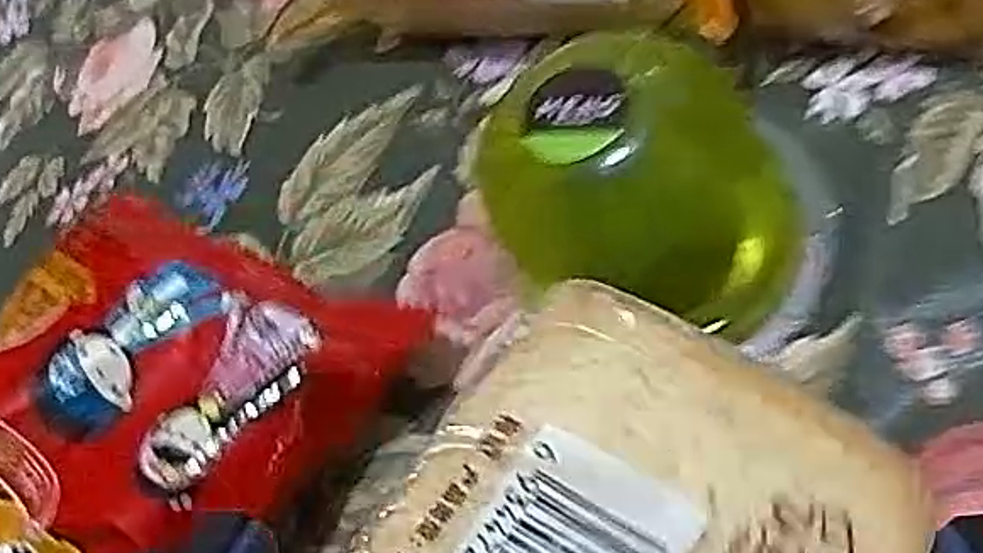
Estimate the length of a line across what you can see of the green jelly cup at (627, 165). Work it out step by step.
True size ≈ 5.2 cm
Edges: (481, 126), (803, 214)
Size in the image = sqrt((803 - 481)^2 + (214 - 126)^2) = 334 px
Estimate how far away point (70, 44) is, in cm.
28.1
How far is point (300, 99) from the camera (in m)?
0.228
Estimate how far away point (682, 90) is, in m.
0.145
